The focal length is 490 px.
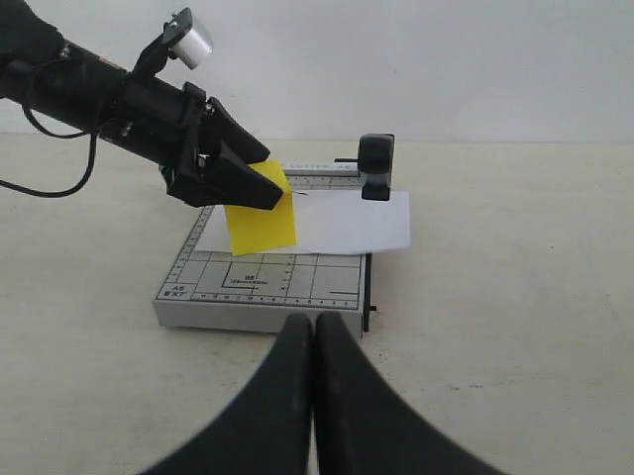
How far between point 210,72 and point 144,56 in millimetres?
314

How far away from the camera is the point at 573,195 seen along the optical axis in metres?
0.55

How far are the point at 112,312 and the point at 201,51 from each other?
253 millimetres

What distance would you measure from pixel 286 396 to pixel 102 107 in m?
0.32

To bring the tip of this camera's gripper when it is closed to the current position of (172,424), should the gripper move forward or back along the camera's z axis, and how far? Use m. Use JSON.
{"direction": "forward", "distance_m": 0.242}

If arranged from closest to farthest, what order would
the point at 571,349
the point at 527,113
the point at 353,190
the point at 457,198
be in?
the point at 571,349
the point at 353,190
the point at 457,198
the point at 527,113

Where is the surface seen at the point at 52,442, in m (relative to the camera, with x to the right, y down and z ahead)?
(-0.190, 0.164, 0.356)

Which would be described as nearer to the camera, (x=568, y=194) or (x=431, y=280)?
(x=431, y=280)

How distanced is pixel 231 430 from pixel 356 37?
0.59 meters

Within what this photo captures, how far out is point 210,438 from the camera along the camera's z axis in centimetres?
6.7

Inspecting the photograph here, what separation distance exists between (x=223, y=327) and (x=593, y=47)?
1.703 ft

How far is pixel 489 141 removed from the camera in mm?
663

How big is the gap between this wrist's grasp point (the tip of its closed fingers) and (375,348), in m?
0.30

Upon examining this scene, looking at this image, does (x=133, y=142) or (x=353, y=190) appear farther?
(x=353, y=190)

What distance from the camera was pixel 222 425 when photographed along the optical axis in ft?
0.23

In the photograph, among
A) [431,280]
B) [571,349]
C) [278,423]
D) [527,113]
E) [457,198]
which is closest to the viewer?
[278,423]

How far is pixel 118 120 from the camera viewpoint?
0.35 meters

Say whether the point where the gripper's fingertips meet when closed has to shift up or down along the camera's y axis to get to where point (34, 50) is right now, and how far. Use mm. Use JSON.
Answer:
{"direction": "up", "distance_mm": 141}

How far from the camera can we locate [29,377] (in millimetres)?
404

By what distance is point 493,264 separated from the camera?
47.4cm

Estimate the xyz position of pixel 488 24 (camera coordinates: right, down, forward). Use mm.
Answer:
(201, -224, 572)

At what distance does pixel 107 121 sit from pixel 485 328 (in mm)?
341

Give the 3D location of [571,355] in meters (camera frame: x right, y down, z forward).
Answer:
(0.201, 0.109, 0.387)

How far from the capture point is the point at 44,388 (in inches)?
15.52

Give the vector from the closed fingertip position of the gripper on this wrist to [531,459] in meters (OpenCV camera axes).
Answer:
(0.143, 0.129, 0.205)

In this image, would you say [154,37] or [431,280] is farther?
[154,37]

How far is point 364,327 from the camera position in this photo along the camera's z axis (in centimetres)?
40.9
